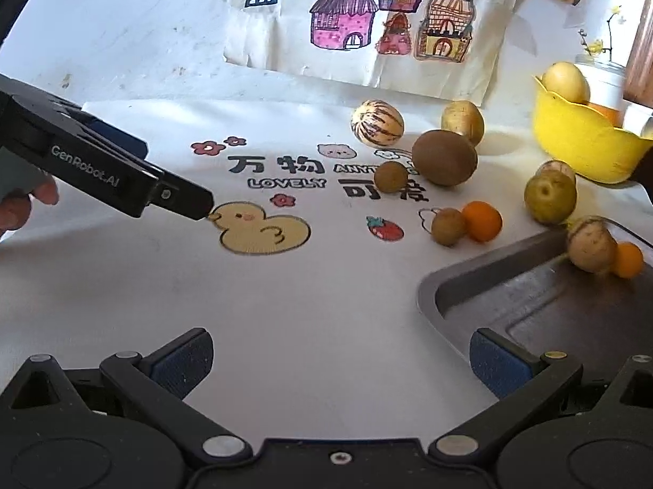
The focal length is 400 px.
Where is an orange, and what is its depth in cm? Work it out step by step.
Position in the image: (483, 218)
Edges: (477, 201), (489, 241)
Size in the image = sqrt((489 - 477)^2 + (241 - 201)^2) = 42 px
Real size ≈ 3.2 cm
Depth = focal length * real size / size in the image = 400 * 3.2 / 42 = 30.5 cm
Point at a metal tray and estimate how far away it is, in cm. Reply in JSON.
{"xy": [524, 290], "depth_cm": 25.8}
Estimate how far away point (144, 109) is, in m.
0.385
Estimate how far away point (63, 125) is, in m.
0.136
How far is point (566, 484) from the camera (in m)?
0.042
